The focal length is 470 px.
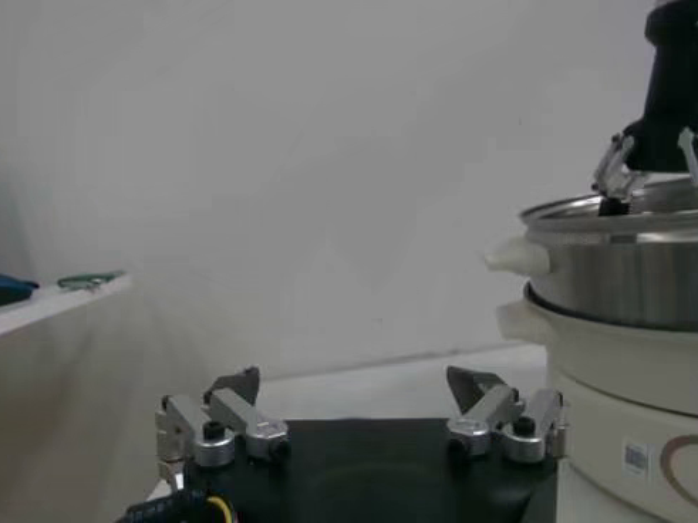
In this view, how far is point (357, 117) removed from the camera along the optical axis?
69.1 cm

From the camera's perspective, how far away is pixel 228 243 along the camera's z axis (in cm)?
73.3

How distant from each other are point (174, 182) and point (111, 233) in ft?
0.456

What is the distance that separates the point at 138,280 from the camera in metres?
0.755

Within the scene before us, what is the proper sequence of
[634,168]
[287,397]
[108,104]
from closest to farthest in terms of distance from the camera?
1. [634,168]
2. [287,397]
3. [108,104]

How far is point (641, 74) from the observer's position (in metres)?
0.653

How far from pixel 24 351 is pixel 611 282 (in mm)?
894

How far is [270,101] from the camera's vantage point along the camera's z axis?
69.7cm

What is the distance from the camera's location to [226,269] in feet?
2.428

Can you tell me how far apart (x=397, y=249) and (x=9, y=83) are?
2.216 feet

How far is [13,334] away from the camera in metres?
0.786

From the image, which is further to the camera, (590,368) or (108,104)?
(108,104)

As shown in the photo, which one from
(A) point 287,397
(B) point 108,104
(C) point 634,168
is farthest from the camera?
(B) point 108,104

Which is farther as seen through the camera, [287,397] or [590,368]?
[287,397]

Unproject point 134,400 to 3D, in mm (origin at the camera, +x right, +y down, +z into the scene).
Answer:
(-371, 239, 785)

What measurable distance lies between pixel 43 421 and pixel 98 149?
49.3cm

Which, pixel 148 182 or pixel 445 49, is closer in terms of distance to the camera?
pixel 445 49

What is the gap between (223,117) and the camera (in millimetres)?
705

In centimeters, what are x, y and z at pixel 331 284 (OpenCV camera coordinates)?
(-2.8, 3.7, 73.1)

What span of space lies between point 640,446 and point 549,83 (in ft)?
1.679

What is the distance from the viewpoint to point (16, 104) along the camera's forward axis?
28.65 inches

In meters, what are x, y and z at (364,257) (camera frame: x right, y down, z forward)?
(0.023, -0.005, 0.721)

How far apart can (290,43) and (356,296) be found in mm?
389
